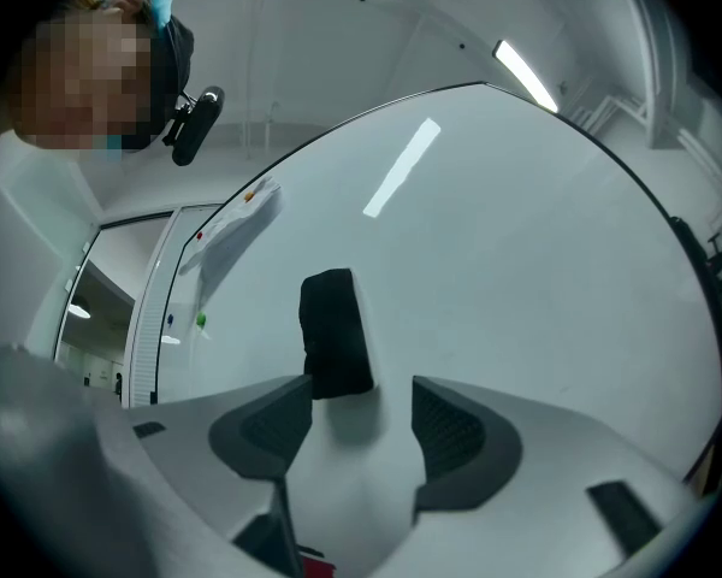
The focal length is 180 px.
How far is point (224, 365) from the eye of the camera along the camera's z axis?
0.228 meters

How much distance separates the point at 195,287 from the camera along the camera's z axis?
37.0 centimetres

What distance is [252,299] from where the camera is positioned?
25.0cm

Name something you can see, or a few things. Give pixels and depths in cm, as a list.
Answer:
- eraser [336,332]: 13.9 cm

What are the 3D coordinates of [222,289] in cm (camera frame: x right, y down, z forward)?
(-26.7, 0.1, 30.1)

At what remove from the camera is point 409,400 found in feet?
0.435

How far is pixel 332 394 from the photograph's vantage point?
127 millimetres

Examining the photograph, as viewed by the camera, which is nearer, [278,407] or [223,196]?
[278,407]

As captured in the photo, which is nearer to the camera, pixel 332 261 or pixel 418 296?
pixel 418 296

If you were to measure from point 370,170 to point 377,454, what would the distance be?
0.356 m

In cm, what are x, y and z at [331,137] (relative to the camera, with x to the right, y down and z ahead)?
(-7.2, -37.2, 36.9)

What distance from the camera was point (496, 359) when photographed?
0.390ft

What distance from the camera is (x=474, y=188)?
0.587 feet

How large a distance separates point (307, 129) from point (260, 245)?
82.91 inches

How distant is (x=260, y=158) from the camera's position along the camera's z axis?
1.529 metres

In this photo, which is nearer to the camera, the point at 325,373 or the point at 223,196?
the point at 325,373

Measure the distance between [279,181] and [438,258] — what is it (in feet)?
1.330

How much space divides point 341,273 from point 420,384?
11.4cm
